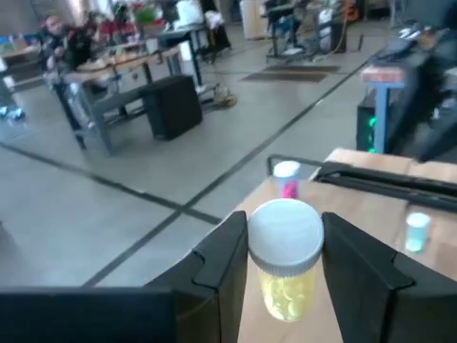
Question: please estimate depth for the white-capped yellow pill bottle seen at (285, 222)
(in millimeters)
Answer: 104

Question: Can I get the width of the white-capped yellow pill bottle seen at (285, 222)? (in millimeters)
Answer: 20

